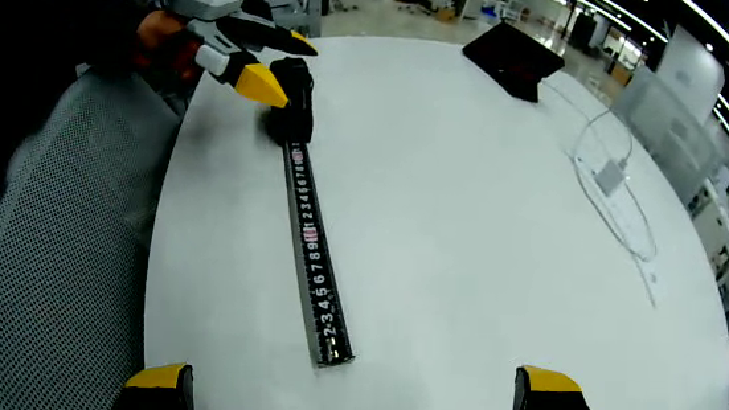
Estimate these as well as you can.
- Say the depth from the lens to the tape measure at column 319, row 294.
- 187 millimeters
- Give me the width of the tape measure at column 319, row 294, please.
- 26 millimeters
